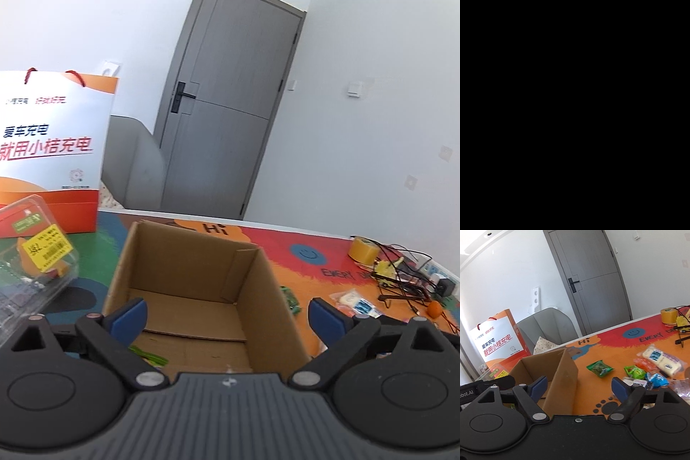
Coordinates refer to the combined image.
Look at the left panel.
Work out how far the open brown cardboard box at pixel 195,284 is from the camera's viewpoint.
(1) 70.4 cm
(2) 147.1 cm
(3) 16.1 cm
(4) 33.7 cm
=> 4
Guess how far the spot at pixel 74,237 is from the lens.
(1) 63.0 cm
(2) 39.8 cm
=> 2
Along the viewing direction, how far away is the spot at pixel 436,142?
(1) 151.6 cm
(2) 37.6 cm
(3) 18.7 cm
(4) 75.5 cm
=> 4
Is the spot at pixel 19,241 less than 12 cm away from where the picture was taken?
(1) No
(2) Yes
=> 1
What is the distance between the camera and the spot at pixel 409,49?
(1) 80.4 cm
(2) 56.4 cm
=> 1
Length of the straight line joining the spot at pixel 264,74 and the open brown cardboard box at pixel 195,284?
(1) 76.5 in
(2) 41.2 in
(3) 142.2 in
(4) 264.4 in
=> 1
